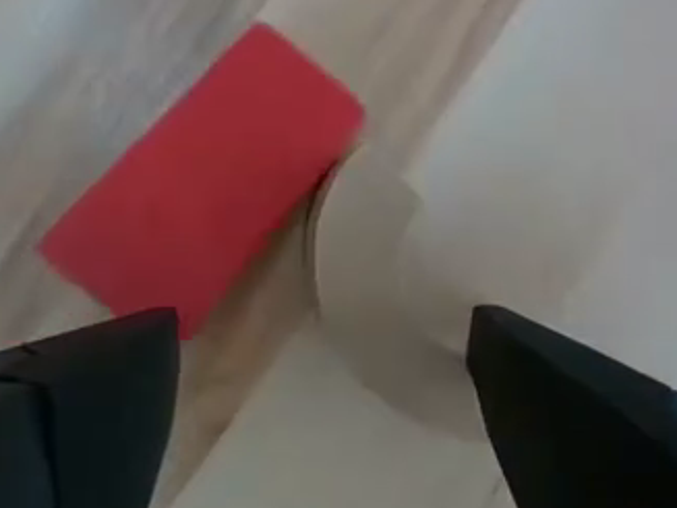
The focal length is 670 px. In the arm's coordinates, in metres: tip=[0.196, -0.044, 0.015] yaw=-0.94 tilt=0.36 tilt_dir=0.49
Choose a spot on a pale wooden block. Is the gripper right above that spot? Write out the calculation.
Pale wooden block: at (384, 287)
Where the gripper would land: (308, 316)
Gap right in the image ≈ 0.016 m
Gap up in the image ≈ 0.006 m
Image right, in the arm's axes = (cos(yaw), sin(yaw)) = (cos(-0.94), sin(-0.94)) = (0.590, -0.808)
Image up, in the arm's axes = (-sin(yaw), cos(yaw)) = (0.808, 0.590)
Move = gap right * image right + gap up * image up = 0.016 * (0.590, -0.808) + 0.006 * (0.808, 0.590) = (0.014, -0.009) m
Goal = tip + move = (0.196, -0.044) + (0.014, -0.009) = (0.210, -0.053) m
Length of the move = sqrt(0.014^2 + (-0.009)^2) = 0.017 m
Lined up (within 0.02 m)? 0.017 < 0.02, so yes
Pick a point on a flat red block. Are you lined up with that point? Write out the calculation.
Flat red block: at (201, 179)
Where the gripper would land: (308, 316)
Gap right in the image ≈ -0.021 m
Gap up in the image ≈ 0.028 m
Image right, in the arm's axes = (cos(yaw), sin(yaw)) = (cos(-0.94), sin(-0.94)) = (0.590, -0.808)
Image up, in the arm's axes = (-sin(yaw), cos(yaw)) = (0.808, 0.590)
Move = gap right * image right + gap up * image up = -0.021 * (0.590, -0.808) + 0.028 * (0.808, 0.590) = (0.010, 0.033) m
Goal = tip + move = (0.196, -0.044) + (0.010, 0.033) = (0.206, -0.011) m
Length of the move = sqrt(0.010^2 + 0.033^2) = 0.034 m
Lined up (within 0.02 m)? 0.034 >= 0.02, so no
